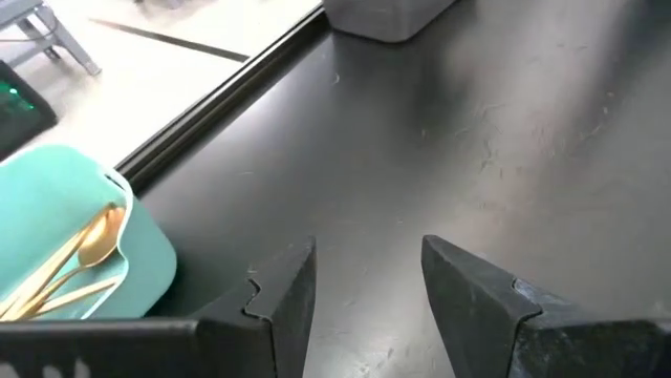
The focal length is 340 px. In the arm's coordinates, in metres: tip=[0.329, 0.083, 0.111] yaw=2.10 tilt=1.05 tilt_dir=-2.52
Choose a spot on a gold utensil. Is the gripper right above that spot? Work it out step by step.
Gold utensil: pixel (96, 251)
Spot straight below the gripper: (389, 351)
Gap right in the image ≈ -0.225 m
Gap up in the image ≈ 0.082 m
Image right, in the arm's axes = (cos(yaw), sin(yaw)) = (cos(2.10), sin(2.10)) = (-0.505, 0.863)
Image up, in the arm's axes = (-sin(yaw), cos(yaw)) = (-0.863, -0.505)
Move = gap right × image right + gap up × image up = -0.225 × (-0.505, 0.863) + 0.082 × (-0.863, -0.505) = (0.043, -0.236) m
Target = tip + move = (0.329, 0.083) + (0.043, -0.236) = (0.372, -0.153) m
Length of the move = √(0.043² + (-0.236)²) = 0.240 m
Lined up (within 0.02 m)? 0.240 ≥ 0.02, so no
